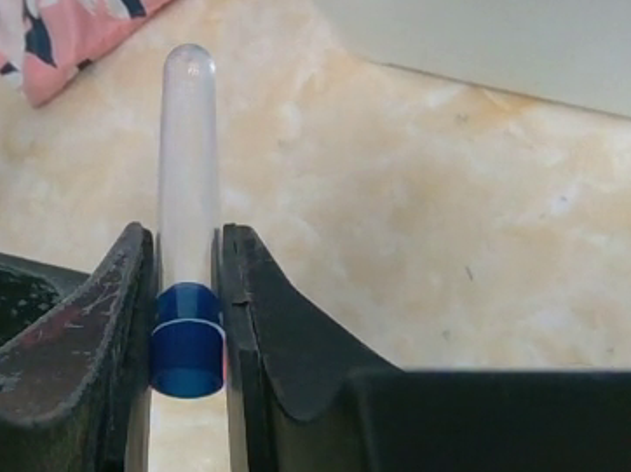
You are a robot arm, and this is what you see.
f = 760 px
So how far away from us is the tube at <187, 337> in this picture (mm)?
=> Maybe 118 millimeters.
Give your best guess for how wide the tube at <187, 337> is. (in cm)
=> It's about 1.1 centimeters across.
